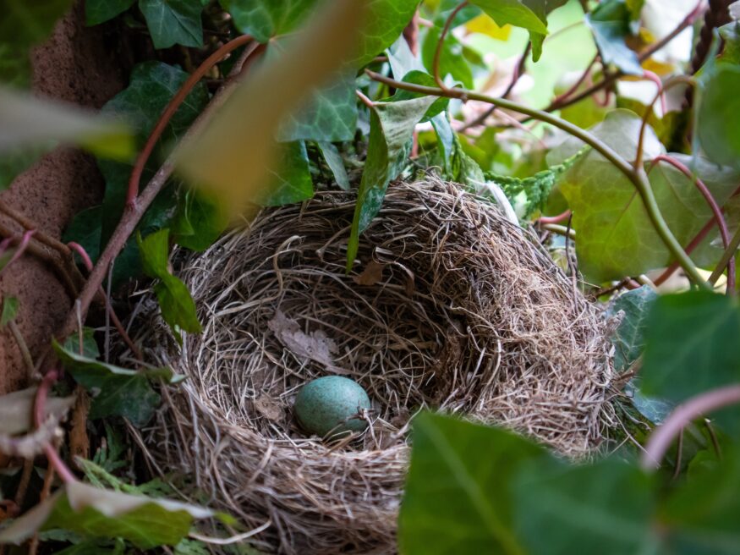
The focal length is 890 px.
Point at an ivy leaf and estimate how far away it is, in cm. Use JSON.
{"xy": [622, 207], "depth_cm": 33.8}
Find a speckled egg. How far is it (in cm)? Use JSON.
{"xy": [331, 406], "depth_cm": 35.2}
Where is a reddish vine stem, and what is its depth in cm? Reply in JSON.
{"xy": [143, 197], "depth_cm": 28.4}
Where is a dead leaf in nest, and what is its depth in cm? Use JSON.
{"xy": [304, 340], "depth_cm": 38.7}
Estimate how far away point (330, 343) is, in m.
0.393
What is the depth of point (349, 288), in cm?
38.4
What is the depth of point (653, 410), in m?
0.304
